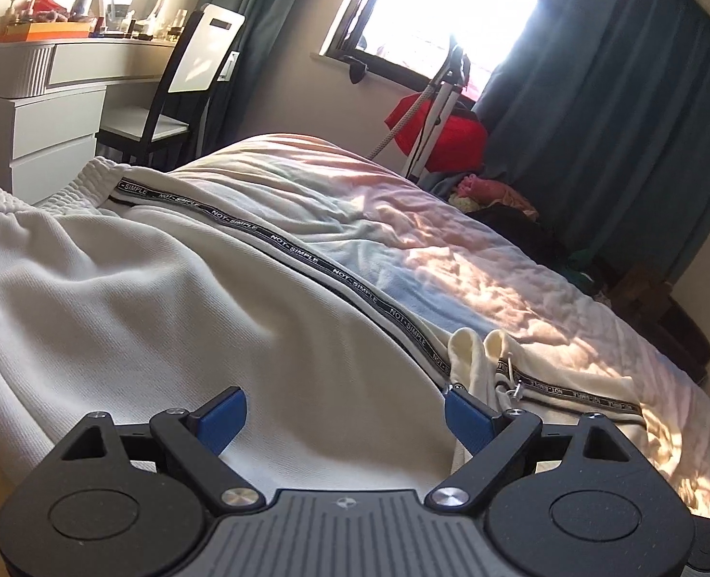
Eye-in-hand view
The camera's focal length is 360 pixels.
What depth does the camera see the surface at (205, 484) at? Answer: 0.062 m
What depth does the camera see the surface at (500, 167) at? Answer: 1.474 m
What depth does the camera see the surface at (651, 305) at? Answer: 1.326 m
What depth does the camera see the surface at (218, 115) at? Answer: 1.584 m
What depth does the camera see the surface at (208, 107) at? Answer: 1.506 m
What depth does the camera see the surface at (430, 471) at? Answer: 0.203 m
